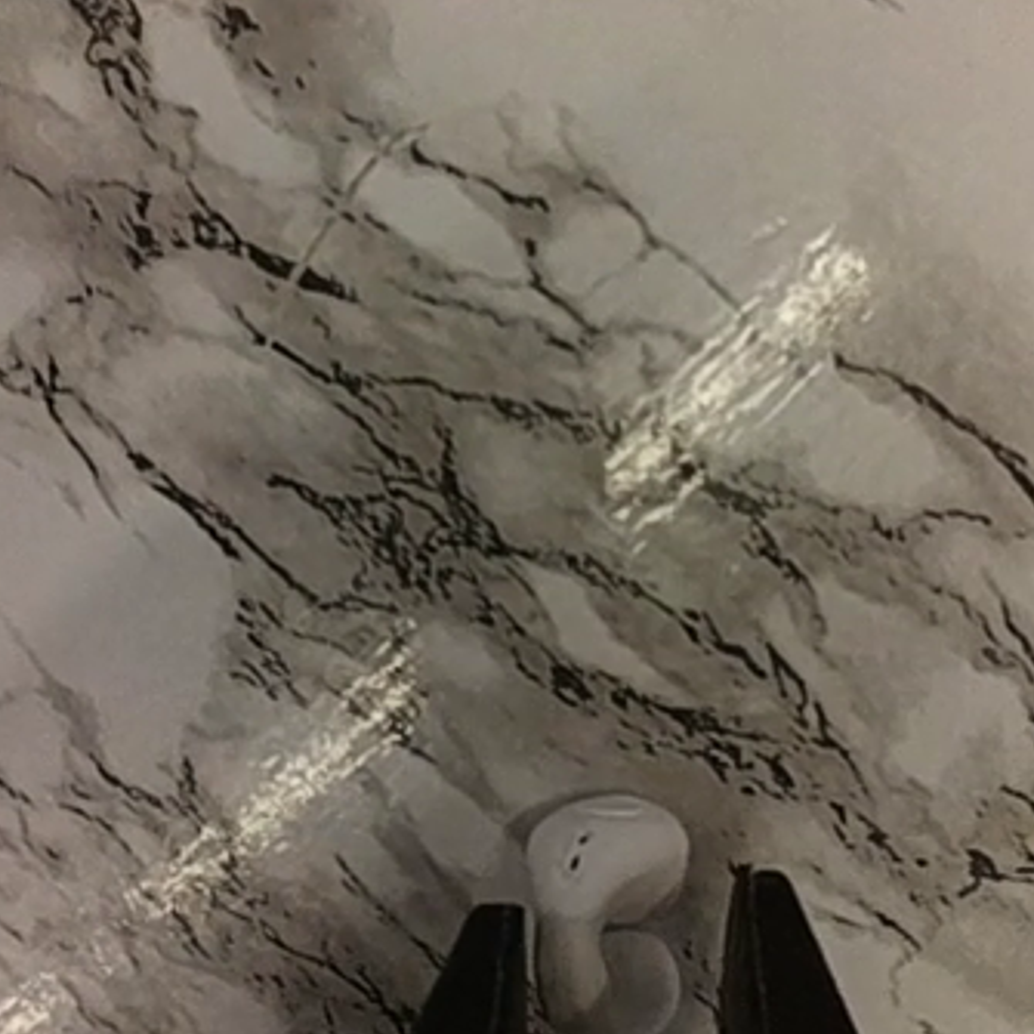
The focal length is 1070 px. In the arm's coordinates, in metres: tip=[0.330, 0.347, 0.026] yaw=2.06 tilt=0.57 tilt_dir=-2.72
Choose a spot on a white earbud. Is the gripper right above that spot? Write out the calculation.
White earbud: pixel (609, 856)
Spot straight below the gripper: (573, 906)
Error right in the picture ≈ 0.004 m
Error up in the picture ≈ 0.006 m
Picture right, in the arm's axes = (cos(yaw), sin(yaw)) = (cos(2.06), sin(2.06)) = (-0.470, 0.883)
Picture up, in the arm's axes = (-sin(yaw), cos(yaw)) = (-0.883, -0.470)
Move = error right * picture right + error up * picture up = 0.004 * (-0.470, 0.883) + 0.006 * (-0.883, -0.470) = (-0.007, 0.001) m
New position = tip + move = (0.330, 0.347) + (-0.007, 0.001) = (0.323, 0.348) m
Length of the move = sqrt((-0.007)^2 + 0.001^2) = 0.007 m
Lined up (within 0.02 m)? 0.007 < 0.02, so yes
